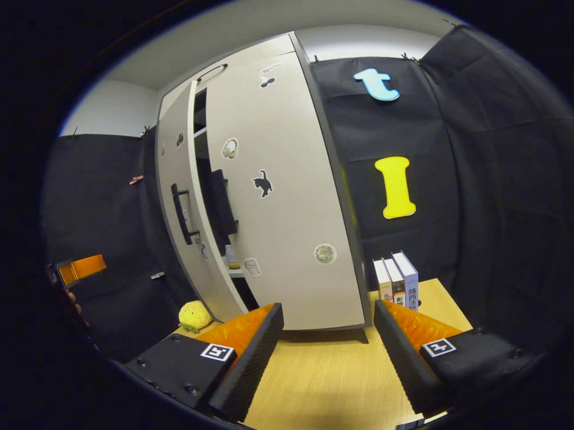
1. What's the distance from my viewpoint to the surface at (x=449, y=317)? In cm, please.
33.7 centimeters
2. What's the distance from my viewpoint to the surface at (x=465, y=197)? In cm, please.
58.0 centimeters
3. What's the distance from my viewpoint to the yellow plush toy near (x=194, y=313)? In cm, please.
64.5 centimeters
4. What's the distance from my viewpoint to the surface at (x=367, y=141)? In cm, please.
69.4 centimeters
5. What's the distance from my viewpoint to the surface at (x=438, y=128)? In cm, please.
60.0 centimeters
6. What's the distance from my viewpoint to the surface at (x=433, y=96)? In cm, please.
57.1 centimeters
